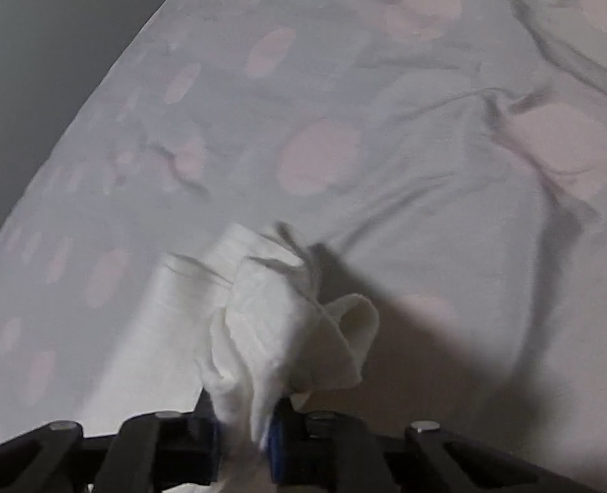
Distance to the point at column 62, row 33 exceeds distance to the point at column 371, row 84 by how much?
1101mm
Distance to the point at column 142, row 57 exceeds distance to the point at column 598, row 256 by how much?
639mm
Distance to the point at column 75, row 95 exceeds distance to the dotted sheet located at column 416, row 115 by how much?
1266mm
